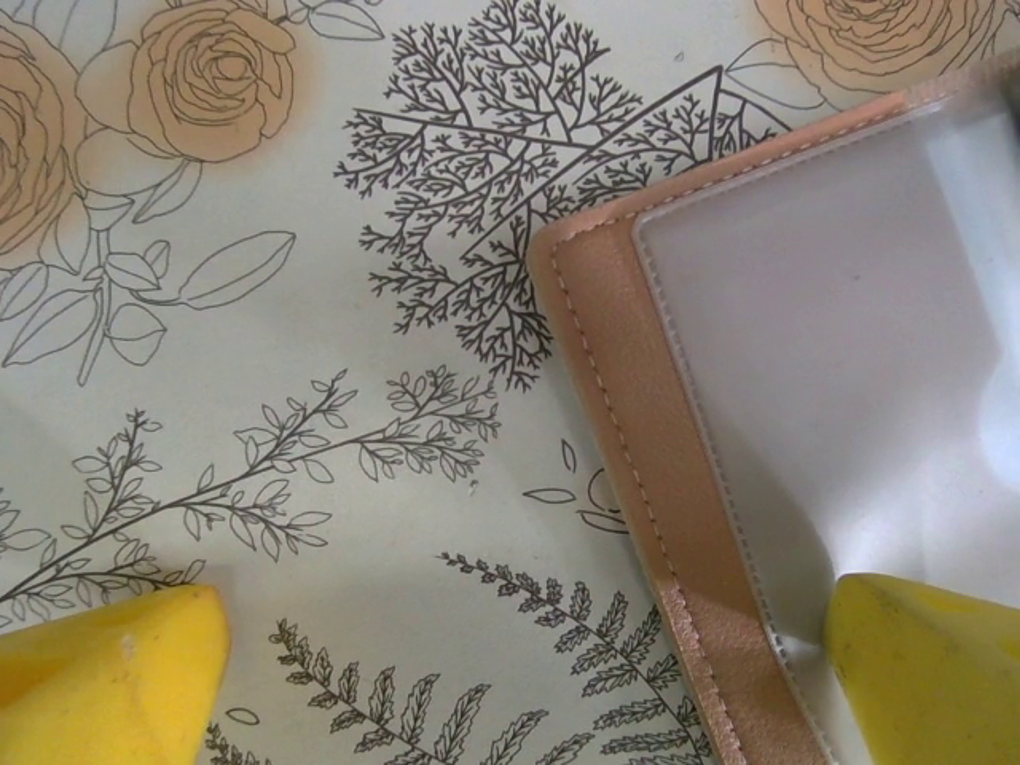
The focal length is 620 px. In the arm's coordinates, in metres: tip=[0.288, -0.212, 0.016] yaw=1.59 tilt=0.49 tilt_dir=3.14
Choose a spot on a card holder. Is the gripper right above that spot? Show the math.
Card holder: at (606, 399)
Where the gripper would land: (527, 604)
Error right in the picture ≈ 0.013 m
Error up in the picture ≈ 0.032 m
Picture right, in the arm's axes = (cos(yaw), sin(yaw)) = (cos(1.59), sin(1.59)) = (-0.019, 1.000)
Picture up, in the arm's axes = (-sin(yaw), cos(yaw)) = (-1.000, -0.019)
Move = error right * picture right + error up * picture up = 0.013 * (-0.019, 1.000) + 0.032 * (-1.000, -0.019) = (-0.032, 0.012) m
New position = tip + move = (0.288, -0.212) + (-0.032, 0.012) = (0.256, -0.200) m
Length of the move = sqrt((-0.032)^2 + 0.012^2) = 0.034 m
Lined up (within 0.02 m)? 0.034 >= 0.02, so no
